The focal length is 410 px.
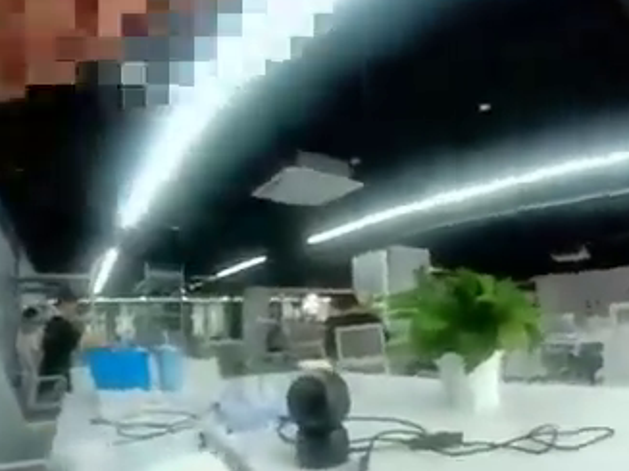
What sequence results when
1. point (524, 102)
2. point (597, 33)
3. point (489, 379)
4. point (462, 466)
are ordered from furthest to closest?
point (524, 102) > point (597, 33) > point (489, 379) > point (462, 466)

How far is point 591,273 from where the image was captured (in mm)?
4185

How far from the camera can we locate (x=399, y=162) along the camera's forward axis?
13.436 feet

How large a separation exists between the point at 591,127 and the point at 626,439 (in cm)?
342.8

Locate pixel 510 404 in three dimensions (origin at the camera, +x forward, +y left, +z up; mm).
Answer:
(761, -420, -369)

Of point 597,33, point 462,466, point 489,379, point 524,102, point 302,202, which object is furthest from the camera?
point 302,202

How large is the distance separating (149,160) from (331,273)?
9.520ft

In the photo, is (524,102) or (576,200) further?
(576,200)

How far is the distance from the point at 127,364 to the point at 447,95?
2828 mm

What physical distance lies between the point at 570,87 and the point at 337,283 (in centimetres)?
382.5

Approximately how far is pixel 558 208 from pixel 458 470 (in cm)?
487.4

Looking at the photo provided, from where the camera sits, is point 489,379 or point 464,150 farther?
point 464,150

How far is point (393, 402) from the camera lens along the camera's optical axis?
3.011 ft

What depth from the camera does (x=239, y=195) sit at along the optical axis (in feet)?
16.014

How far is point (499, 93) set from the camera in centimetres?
283.3

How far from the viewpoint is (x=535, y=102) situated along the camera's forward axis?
284.0 centimetres

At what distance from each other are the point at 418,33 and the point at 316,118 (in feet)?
4.145

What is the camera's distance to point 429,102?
3.119 metres

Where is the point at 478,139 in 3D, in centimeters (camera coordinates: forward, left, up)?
(350.2, -144.0, 93.5)

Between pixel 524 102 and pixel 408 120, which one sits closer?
pixel 524 102

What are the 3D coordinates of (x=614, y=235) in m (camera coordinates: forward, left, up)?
(4.064, -3.630, 0.149)

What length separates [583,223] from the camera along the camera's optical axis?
14.267 ft

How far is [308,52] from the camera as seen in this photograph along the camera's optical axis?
8.794ft
